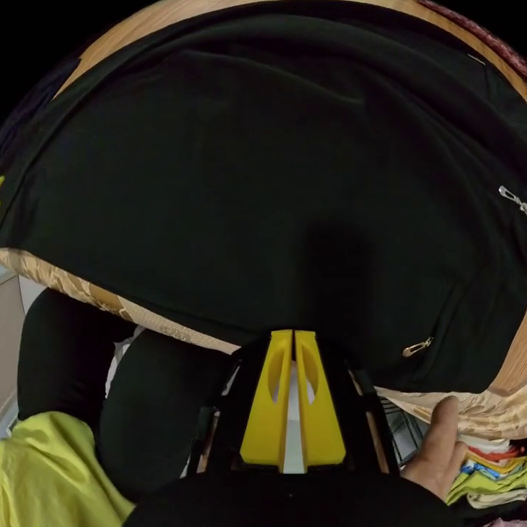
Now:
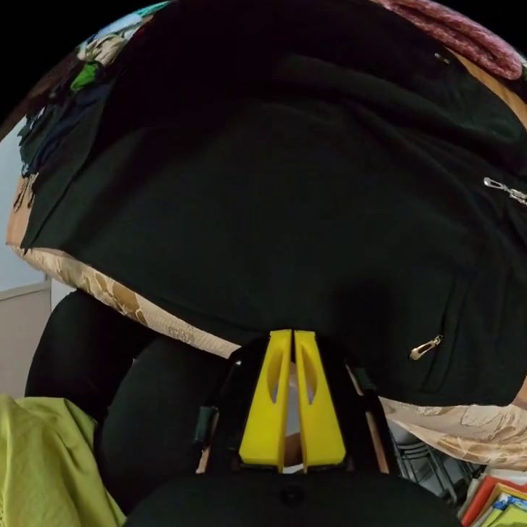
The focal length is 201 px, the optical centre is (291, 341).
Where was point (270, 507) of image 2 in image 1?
on the gripper
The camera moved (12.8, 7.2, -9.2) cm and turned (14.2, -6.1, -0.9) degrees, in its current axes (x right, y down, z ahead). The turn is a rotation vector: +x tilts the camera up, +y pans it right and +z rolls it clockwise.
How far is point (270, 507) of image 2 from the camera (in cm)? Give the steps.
In image 1: it moves with the camera, so can't triangulate
Estimated depth ≈ 4.1 cm
